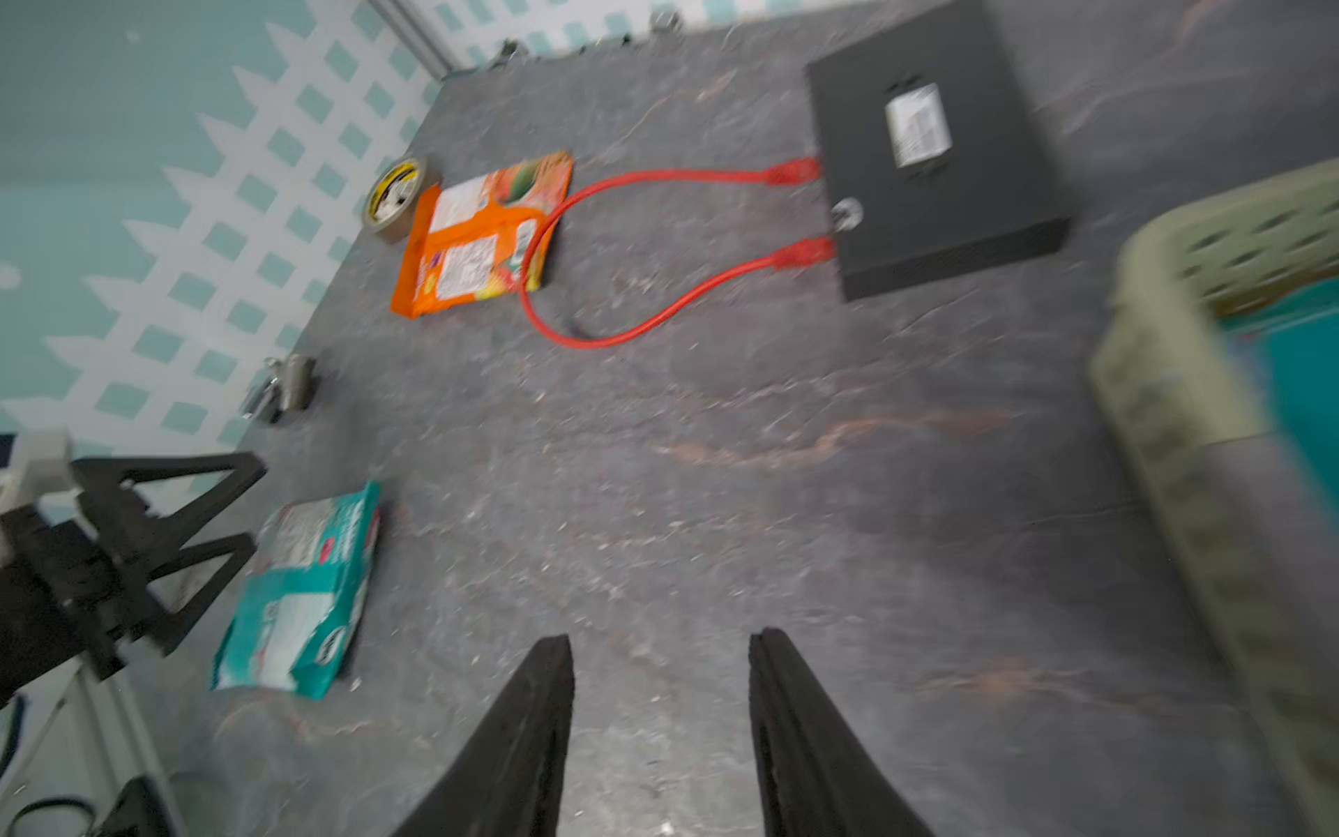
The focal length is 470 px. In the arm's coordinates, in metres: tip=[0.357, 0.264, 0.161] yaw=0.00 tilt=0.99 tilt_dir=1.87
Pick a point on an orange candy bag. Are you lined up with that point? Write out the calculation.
Orange candy bag: at (476, 219)
Spot straight below the gripper: (794, 665)
Error right in the picture ≈ -0.237 m
Error up in the picture ≈ 0.330 m
Picture right, in the arm's axes = (cos(yaw), sin(yaw)) = (cos(0.00), sin(0.00)) = (1.000, 0.000)
Picture up, in the arm's axes = (-sin(yaw), cos(yaw)) = (0.000, 1.000)
Move = error right × picture right + error up × picture up = -0.237 × (1.000, 0.000) + 0.330 × (0.000, 1.000) = (-0.237, 0.330) m
Goal = tip + move = (0.357, 0.264) + (-0.237, 0.330) = (0.120, 0.594) m
Length of the move = √((-0.237)² + 0.330²) = 0.406 m
Lined up (within 0.02 m)? 0.406 ≥ 0.02, so no
